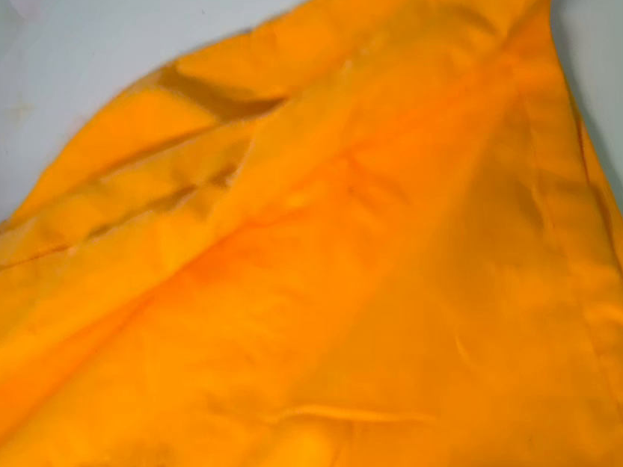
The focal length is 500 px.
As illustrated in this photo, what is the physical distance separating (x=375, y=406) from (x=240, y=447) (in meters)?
0.071

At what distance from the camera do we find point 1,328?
28.2cm

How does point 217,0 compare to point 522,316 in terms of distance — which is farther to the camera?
point 217,0

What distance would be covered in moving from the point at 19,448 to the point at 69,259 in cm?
9.5

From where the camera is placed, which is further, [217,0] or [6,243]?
[217,0]

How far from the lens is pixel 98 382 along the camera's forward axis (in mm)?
278

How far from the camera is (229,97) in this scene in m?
0.321

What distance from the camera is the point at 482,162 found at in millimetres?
235

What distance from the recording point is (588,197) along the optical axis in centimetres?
21.4

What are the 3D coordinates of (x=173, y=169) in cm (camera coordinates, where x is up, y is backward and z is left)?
(2.8, -29.6, 6.9)

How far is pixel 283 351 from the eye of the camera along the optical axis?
256 mm

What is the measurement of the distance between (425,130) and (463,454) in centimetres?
14.3

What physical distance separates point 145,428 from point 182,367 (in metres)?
0.033

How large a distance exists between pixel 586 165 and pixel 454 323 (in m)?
0.093

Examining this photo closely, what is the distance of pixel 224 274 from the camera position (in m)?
0.280

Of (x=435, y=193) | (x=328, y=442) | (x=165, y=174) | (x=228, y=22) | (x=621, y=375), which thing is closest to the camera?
(x=621, y=375)

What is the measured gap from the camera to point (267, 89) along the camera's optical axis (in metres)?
0.316

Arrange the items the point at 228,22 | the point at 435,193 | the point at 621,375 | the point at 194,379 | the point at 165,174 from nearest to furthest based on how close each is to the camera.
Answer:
the point at 621,375, the point at 435,193, the point at 194,379, the point at 165,174, the point at 228,22

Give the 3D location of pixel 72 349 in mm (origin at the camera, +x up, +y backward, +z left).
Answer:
(-61, -294, 124)

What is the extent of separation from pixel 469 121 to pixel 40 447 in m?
0.265

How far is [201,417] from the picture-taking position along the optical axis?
0.835 ft

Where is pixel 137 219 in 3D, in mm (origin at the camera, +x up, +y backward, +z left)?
(3, -272, 81)

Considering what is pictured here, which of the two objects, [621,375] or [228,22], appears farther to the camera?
[228,22]
